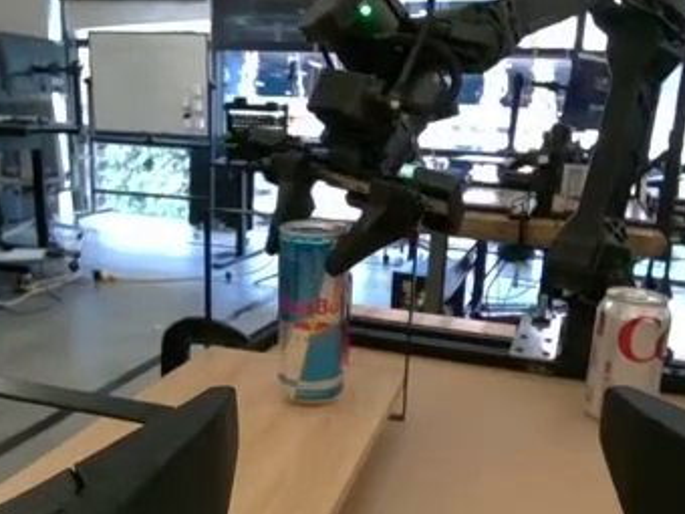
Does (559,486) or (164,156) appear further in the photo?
(164,156)

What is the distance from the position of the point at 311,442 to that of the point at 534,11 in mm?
430

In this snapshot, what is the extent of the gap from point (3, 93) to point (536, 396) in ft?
8.864

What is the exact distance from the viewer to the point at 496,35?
0.576 meters

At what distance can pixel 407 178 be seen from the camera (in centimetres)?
52.0

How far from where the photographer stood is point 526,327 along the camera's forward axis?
79.2 centimetres

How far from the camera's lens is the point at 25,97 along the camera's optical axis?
9.168ft

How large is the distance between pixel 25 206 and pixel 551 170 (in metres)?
2.394

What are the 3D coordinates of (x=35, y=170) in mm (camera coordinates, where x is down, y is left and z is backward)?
(-368, 1318, -2869)

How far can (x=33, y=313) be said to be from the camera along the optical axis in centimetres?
262.8

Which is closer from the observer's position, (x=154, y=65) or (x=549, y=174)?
(x=549, y=174)

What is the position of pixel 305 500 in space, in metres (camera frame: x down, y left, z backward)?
(0.148, 0.022, -0.387)

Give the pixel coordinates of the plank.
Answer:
[254, 460]

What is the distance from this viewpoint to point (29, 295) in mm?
2755

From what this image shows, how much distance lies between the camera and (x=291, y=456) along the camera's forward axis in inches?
17.15

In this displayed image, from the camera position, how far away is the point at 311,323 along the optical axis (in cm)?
50.3

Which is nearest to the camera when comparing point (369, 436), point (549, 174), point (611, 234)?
point (369, 436)

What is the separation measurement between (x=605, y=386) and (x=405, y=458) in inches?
8.08
